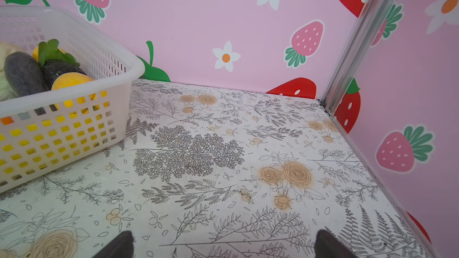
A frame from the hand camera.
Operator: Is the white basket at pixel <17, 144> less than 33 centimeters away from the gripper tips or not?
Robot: yes
